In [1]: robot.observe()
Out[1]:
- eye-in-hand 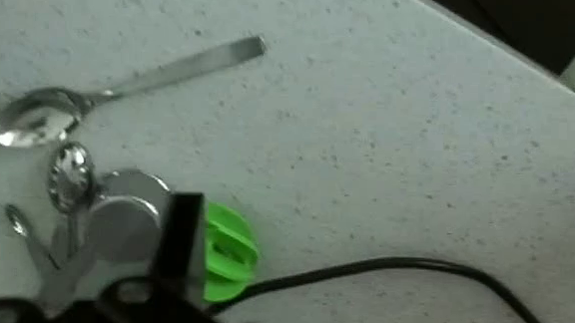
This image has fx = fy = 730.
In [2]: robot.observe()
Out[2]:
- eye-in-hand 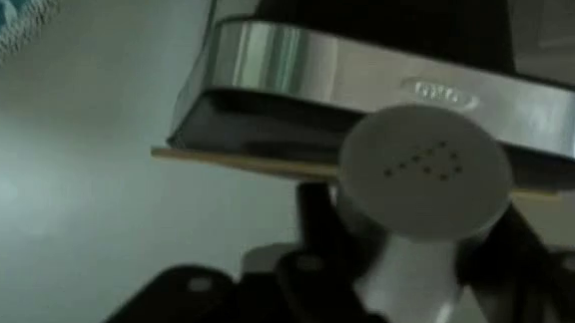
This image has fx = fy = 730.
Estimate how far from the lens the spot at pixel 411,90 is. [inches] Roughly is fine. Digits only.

11

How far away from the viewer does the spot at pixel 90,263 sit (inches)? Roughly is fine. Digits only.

25

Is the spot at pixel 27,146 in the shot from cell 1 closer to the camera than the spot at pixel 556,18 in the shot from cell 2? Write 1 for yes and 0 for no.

1

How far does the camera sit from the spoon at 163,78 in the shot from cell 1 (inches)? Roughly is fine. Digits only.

16

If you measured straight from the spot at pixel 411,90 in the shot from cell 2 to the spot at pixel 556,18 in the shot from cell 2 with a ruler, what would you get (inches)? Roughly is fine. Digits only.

21

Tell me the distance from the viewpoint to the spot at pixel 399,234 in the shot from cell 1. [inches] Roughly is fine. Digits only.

18

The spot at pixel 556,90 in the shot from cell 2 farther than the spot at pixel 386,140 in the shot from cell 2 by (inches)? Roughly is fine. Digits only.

5

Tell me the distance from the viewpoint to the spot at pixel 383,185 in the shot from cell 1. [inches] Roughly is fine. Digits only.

17

